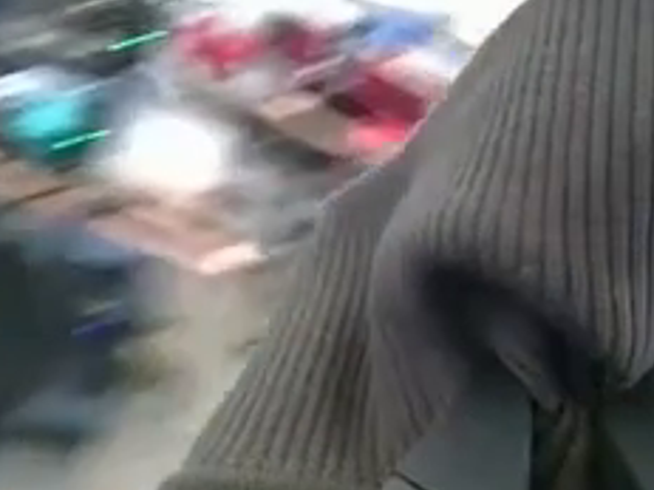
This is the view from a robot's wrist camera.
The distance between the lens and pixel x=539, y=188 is 0.095 meters.
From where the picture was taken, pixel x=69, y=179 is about 2.221 meters away.
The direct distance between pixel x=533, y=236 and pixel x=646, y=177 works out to 0.014 meters.
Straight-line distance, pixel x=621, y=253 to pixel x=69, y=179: 2.221 meters.
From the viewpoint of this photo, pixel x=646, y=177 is 0.093 meters away.
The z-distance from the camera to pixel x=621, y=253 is 0.092 meters.
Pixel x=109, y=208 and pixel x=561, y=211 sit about 2.195 meters from each other.
